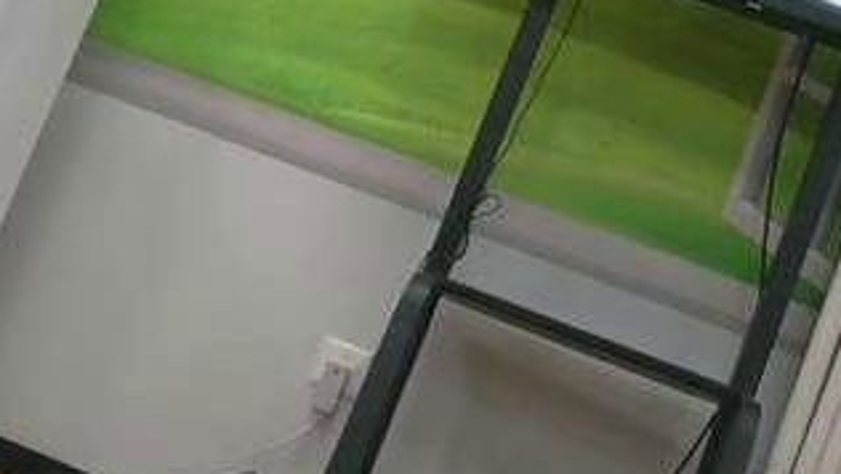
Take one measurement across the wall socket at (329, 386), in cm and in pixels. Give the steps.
True span ≈ 12.6 cm
Edges: (318, 414), (348, 345)
Apparent span = √((348 - 318)² + (414 - 345)²) = 75 px
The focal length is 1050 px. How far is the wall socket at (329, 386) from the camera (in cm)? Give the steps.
Distance = focal length × true span / apparent span = 1050 × 12.6 / 75 = 176.4 cm
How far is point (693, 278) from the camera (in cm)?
178.7
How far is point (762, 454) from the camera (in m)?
1.750
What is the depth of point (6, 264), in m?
1.847
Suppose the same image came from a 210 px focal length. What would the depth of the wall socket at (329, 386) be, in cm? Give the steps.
Distance = focal length × true span / apparent span = 210 × 12.6 / 75 = 35.3 cm
